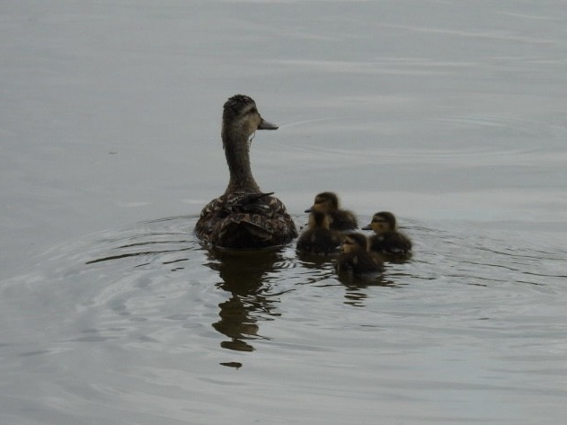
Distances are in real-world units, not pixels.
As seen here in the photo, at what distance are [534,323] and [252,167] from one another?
6819 millimetres

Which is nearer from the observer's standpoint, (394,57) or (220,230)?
(220,230)

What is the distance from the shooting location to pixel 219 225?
51.0 ft

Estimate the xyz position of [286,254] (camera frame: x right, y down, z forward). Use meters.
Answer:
(0.02, 0.24, 15.39)

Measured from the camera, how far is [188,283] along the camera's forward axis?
14.0 m

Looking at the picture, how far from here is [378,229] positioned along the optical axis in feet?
50.4

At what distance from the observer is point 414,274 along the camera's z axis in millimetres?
14086

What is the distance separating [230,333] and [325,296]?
3.67ft

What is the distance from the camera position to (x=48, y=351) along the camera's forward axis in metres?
11.7

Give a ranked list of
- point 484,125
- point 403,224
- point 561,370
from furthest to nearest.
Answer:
point 484,125
point 403,224
point 561,370

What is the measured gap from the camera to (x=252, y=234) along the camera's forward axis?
15.6 m

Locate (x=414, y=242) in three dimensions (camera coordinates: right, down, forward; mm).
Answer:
(736, 166, 15305)

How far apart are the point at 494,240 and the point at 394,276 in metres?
1.28

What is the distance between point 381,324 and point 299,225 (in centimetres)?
445

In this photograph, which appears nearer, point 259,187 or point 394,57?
point 259,187

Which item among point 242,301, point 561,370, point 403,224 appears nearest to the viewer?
point 561,370

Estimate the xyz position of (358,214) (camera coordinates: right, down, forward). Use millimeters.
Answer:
(464, 11, 16953)

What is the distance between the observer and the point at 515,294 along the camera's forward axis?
13.3m

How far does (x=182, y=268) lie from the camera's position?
47.9 feet

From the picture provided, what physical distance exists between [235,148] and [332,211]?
3.55ft

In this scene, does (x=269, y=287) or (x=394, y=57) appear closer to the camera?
(x=269, y=287)

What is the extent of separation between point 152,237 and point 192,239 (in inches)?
12.2

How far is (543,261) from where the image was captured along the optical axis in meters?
14.4
